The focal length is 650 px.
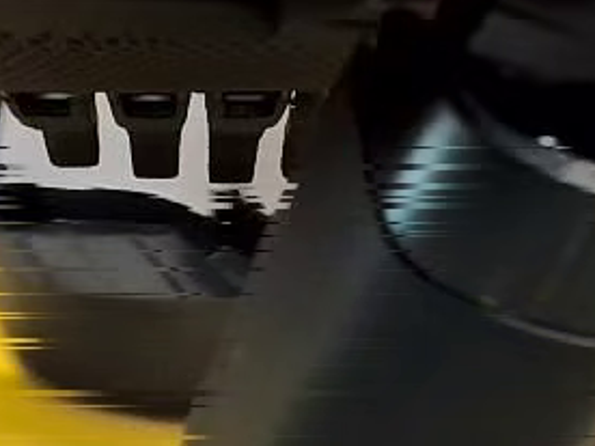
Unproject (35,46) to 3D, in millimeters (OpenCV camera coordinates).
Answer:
(-31, -21, 75)

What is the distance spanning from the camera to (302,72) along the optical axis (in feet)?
0.28

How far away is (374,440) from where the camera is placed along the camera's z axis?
0.211ft

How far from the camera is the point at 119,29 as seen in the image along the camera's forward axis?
0.222 ft

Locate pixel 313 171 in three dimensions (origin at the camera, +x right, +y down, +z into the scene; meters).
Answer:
(0.001, -0.005, 0.063)

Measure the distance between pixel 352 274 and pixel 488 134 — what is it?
0.02 m

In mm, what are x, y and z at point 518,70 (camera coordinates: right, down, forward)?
(18, -13, 58)

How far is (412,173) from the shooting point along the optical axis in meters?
0.06

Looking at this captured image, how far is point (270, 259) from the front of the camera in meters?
0.07

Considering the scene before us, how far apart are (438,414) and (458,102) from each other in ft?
0.09

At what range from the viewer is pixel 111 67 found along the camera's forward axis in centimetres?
8.4

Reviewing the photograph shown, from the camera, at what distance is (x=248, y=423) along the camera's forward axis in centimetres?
6.8

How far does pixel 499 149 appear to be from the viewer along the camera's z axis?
55mm

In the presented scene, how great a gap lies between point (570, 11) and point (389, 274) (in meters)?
0.03

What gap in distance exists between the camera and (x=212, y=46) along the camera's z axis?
75 mm
